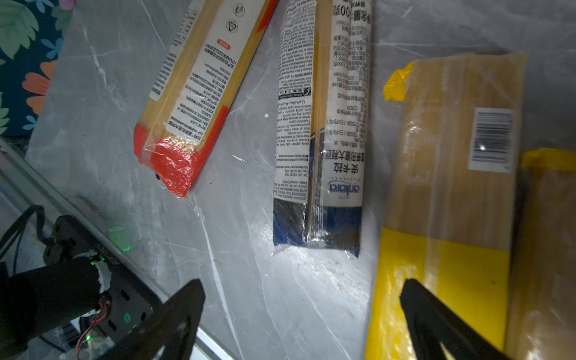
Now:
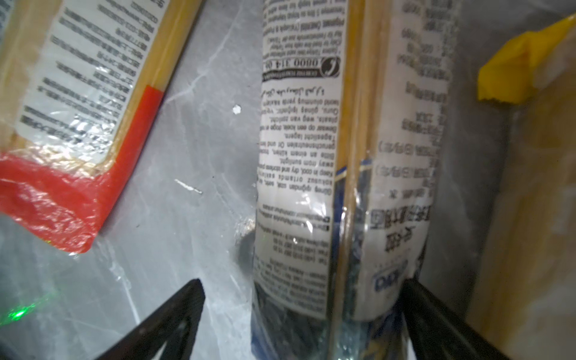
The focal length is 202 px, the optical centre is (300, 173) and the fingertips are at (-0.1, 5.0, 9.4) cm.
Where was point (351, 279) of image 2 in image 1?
[318, 183]
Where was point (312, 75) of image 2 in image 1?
[300, 95]
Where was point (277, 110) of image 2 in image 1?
[285, 111]
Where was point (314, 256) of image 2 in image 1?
[301, 173]
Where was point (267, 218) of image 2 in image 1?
[281, 161]
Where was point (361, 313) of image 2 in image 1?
[322, 201]
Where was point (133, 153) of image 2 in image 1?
[212, 141]
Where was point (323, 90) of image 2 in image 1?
[304, 101]
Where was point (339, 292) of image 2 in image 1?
[313, 190]
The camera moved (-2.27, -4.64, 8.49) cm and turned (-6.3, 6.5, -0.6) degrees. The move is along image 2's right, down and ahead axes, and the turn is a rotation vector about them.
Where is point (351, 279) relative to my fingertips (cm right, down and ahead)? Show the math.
Same point in image 1: (318, 183)
Lens distortion: small
With the camera's turn undone = (318, 183) rotated by (6.3, -6.5, 0.6) degrees = (295, 161)
Parallax in y = 161 − 279 = -118 px
Pixels from centre = 161 − 173 = -12 px
Depth = (focal length × move down − pixels from centre × move ahead) ÷ parallax = (202 × (-4.64) − (-12) × 8.49) ÷ (-118) = (-937.28 − (-101.88)) ÷ (-118) = -835.4 ÷ (-118) = 7.1 cm
Right of the camera ≈ 1.8 cm
Down from the camera ≈ 3.5 cm
Offset = (right, down, depth) − fingertips = (1.8, 3.5, 7.1) − (-0.1, 5.0, 9.4) = (1.9, -1.5, -2.3) cm
Would closing now pinch that exact spot? no
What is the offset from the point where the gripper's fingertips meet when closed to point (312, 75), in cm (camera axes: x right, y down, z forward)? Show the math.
Same point in image 1: (300, 95)
Lens distortion: small
With the camera's turn undone = (300, 95) rotated by (6.3, -6.5, 0.6) degrees = (277, 67)
Parallax in x = 277 − 312 = -35 px
Pixels from centre = 277 − 300 = -23 px
Depth = (focal length × move right − pixels from centre × move ahead) ÷ parallax = (202 × (-2.27) − (-23) × 8.49) ÷ (-35) = (-458.54 − (-195.27)) ÷ (-35) = -263.27 ÷ (-35) = 7.5 cm
Right of the camera ≈ 0.4 cm
Down from the camera ≈ -3.4 cm
Offset = (right, down, depth) − fingertips = (0.4, -3.4, 7.5) − (-0.1, 5.0, 9.4) = (0.5, -8.4, -1.9) cm
Would closing now pinch that exact spot? no
